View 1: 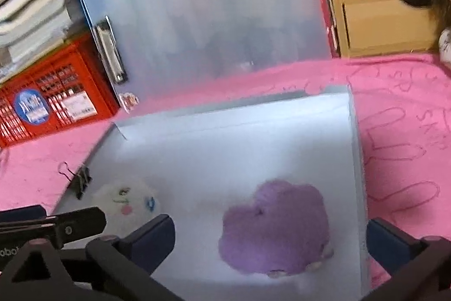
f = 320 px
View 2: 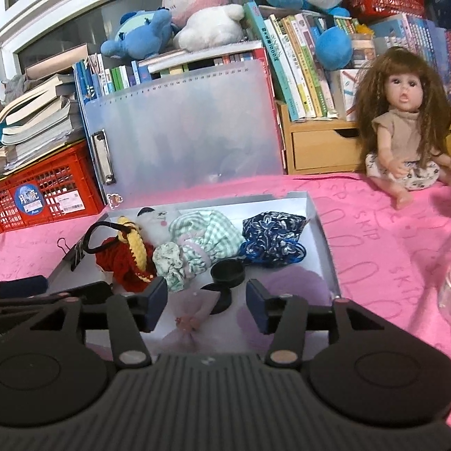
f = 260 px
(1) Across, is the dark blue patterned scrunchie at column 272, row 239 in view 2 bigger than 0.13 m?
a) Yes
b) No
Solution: b)
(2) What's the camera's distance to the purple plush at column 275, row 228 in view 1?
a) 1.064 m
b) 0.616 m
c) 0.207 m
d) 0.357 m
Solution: c)
